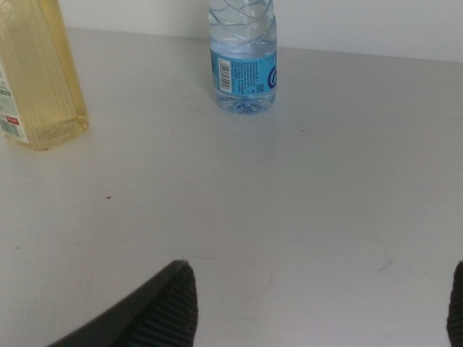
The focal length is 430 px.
The gripper's remaining advance to be level with the juice bottle at pixel (x=34, y=87) is 10 inches.
The juice bottle at pixel (x=34, y=87) is positioned to the gripper's left.
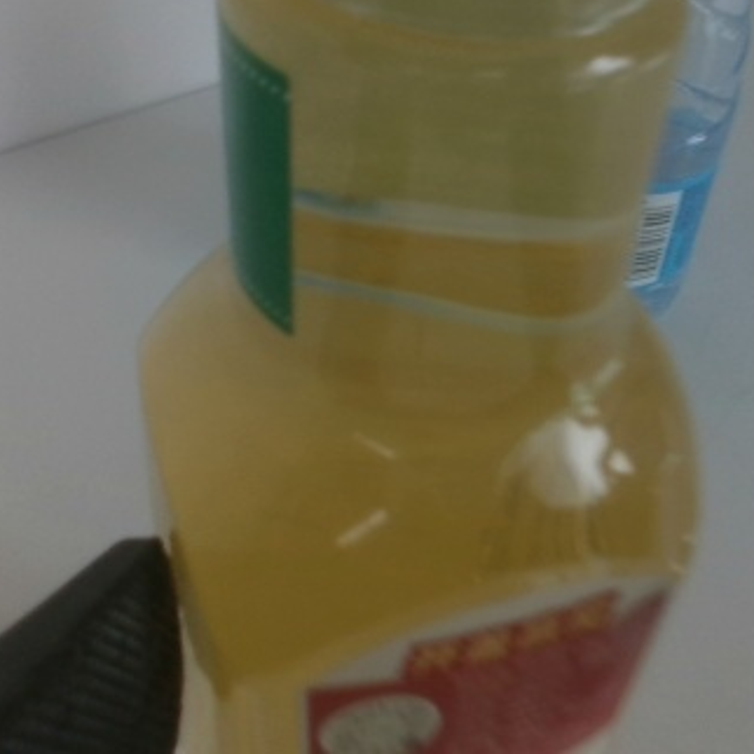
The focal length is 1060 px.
The gripper's remaining advance to be level with the juice bottle is 7 inches.
The juice bottle is positioned to the gripper's left.
